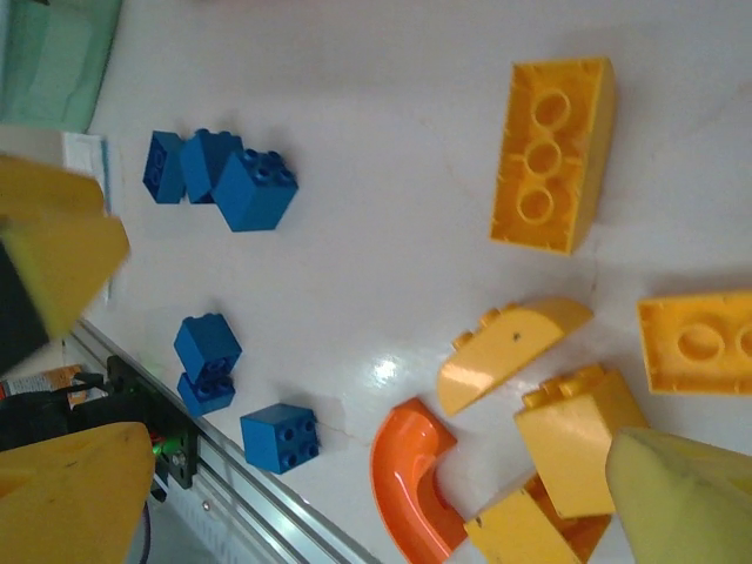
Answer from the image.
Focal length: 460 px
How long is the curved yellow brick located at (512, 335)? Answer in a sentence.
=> I'd put the curved yellow brick located at (512, 335) at 62 millimeters.
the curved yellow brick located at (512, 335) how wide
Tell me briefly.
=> 23 millimeters, roughly.
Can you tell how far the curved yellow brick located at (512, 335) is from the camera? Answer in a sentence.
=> It's roughly 165 millimeters from the lens.
